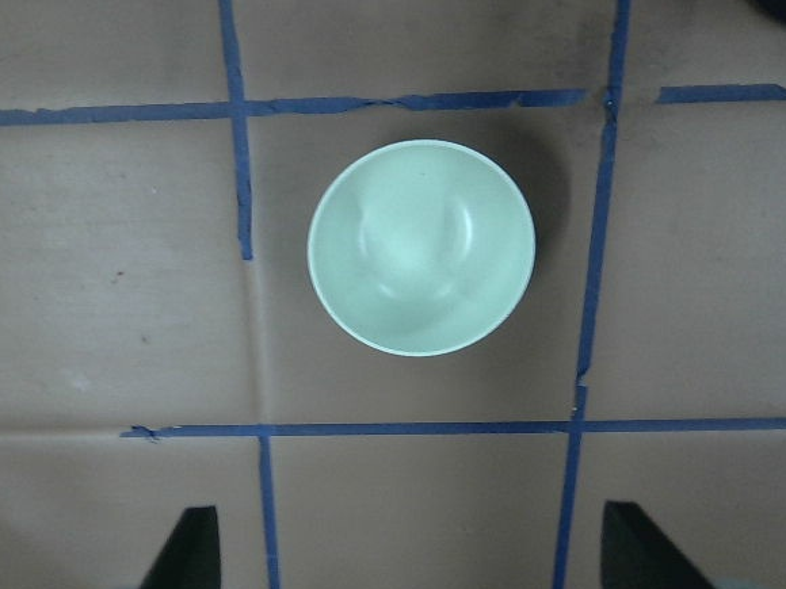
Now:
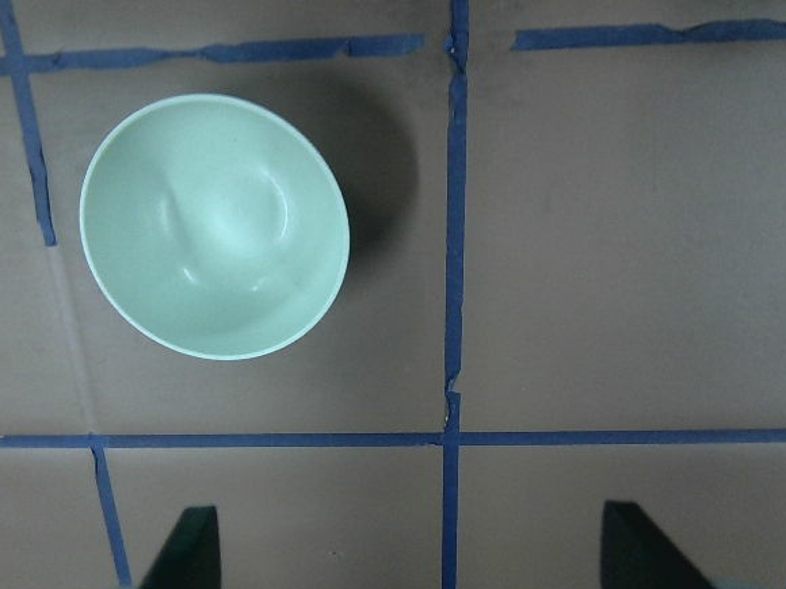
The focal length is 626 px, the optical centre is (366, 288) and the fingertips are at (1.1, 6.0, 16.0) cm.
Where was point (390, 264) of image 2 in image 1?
[540, 277]
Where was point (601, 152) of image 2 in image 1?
[722, 186]
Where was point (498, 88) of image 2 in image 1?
[642, 133]
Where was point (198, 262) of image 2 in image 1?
[382, 273]
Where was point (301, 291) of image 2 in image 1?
[475, 301]
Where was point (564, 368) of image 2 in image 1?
[678, 366]
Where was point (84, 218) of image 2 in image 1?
[311, 238]
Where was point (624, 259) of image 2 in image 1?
[735, 273]
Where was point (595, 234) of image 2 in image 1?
[713, 253]
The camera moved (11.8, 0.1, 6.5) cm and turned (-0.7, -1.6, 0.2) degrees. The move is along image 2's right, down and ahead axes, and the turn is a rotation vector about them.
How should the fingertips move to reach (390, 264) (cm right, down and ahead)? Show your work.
In image 1: (540, 277)
Lens distortion: small
With the camera's turn undone = (540, 277) rotated by (0.7, 1.6, -0.2) degrees = (559, 269)
Shift in x = 559 - 390 = 169 px
Pixels from centre = 559 - 366 = 193 px
Depth = (focal length * move right - pixels from centre * move ahead) / shift = (626 * 11.8 - 193 * 6.5) / 169 = (7386.8 - 1254.5) / 169 = 6132.3 / 169 = 36.3 cm
Right of the camera = (x - centre x) * depth / focal length = (390 - 366) * 36.3 / 626 = 1.4 cm
Down from the camera = (y - centre y) * depth / focal length = (264 - 288) * 36.3 / 626 = -1.4 cm
Offset = (right, down, depth) - fingertips = (1.4, -1.4, 36.3) - (1.1, 6.0, 16.0) = (0.3, -7.4, 20.3) cm
Is that point where the fingertips would close? no
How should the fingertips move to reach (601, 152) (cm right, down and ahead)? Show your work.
In image 1: (722, 186)
Lens distortion: small
With the camera's turn undone = (722, 186) rotated by (0.7, 1.6, -0.2) degrees = (746, 175)
Shift in x = 746 - 601 = 145 px
Pixels from centre = 746 - 366 = 380 px
Depth = (focal length * move right - pixels from centre * move ahead) / shift = (626 * 11.8 - 380 * 6.5) / 145 = (7386.8 - 2470) / 145 = 4916.8 / 145 = 33.9 cm
Right of the camera = (x - centre x) * depth / focal length = (601 - 366) * 33.9 / 626 = 12.7 cm
Down from the camera = (y - centre y) * depth / focal length = (152 - 288) * 33.9 / 626 = -7.4 cm
Offset = (right, down, depth) - fingertips = (12.7, -7.4, 33.9) - (1.1, 6.0, 16.0) = (11.6, -13.4, 17.9) cm
Is that point where the fingertips would close? no
